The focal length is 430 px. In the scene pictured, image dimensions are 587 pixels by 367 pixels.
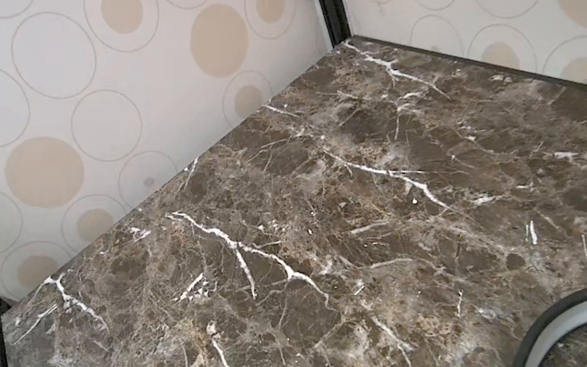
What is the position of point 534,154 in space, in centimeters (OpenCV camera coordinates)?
(25.1, -2.5, 46.0)

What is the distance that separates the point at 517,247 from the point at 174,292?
373 mm

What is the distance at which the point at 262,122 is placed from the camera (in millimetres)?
711

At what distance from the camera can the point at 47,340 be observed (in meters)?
0.534

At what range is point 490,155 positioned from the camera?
481mm

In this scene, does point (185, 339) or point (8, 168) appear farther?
point (8, 168)

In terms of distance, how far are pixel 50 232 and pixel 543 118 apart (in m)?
0.703

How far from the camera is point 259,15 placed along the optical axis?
2.523ft

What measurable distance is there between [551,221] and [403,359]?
0.183 metres

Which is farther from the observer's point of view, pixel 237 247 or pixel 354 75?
pixel 354 75

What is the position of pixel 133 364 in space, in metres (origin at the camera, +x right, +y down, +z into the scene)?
(-0.177, 0.188, 0.455)

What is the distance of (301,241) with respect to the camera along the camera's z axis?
493mm

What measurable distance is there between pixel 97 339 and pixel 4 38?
382mm

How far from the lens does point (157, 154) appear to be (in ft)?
2.421

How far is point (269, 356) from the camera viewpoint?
0.402 m

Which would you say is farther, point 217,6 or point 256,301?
point 217,6

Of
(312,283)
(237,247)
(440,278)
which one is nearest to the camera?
(440,278)

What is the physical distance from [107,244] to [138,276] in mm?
112

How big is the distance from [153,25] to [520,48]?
515 millimetres

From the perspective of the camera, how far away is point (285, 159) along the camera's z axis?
61.6 cm

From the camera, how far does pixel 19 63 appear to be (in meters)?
0.590

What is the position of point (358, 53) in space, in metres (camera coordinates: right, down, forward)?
(0.106, -0.197, 0.746)

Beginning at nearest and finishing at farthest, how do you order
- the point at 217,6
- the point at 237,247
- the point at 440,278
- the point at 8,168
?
1. the point at 440,278
2. the point at 237,247
3. the point at 8,168
4. the point at 217,6
